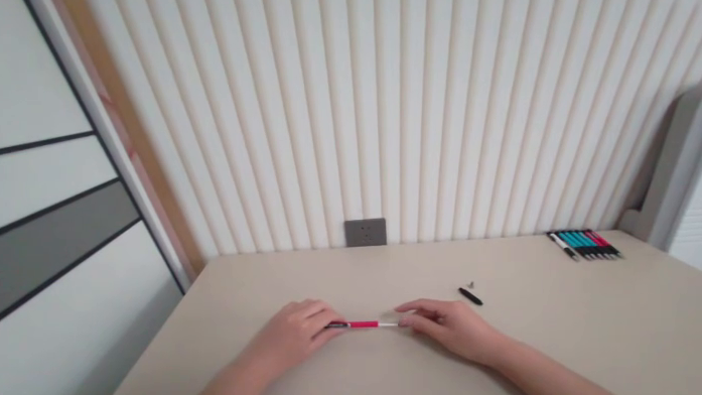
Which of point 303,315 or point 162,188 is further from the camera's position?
point 162,188

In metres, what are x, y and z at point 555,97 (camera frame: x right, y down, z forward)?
(0.369, -0.238, 0.559)

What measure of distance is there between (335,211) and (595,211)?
60.1 centimetres

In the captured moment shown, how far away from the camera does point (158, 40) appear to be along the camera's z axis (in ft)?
1.560

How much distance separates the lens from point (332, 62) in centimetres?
50.6

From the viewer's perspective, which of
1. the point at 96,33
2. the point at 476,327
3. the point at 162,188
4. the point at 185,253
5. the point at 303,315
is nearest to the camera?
the point at 476,327

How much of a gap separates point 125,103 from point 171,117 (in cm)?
6.8

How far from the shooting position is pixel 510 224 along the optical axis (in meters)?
0.712

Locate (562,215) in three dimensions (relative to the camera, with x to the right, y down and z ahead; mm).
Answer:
(486, 55, 709)

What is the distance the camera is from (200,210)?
0.648m

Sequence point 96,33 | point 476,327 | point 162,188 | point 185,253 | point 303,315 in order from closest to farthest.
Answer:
point 476,327, point 303,315, point 96,33, point 162,188, point 185,253

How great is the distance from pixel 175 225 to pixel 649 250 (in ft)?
3.290

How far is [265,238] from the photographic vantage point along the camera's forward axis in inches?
27.08

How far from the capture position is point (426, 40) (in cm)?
49.3

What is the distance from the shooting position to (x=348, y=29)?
0.480m

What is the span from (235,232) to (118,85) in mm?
384

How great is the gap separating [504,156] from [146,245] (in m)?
0.728

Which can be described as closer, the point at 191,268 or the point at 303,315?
the point at 303,315

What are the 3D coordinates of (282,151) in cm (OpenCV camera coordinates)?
(-12.2, -11.0, 58.4)

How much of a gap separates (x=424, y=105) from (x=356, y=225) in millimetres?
338

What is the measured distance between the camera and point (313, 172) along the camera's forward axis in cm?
60.9

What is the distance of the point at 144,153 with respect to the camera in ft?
1.898

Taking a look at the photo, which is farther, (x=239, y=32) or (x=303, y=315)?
(x=239, y=32)
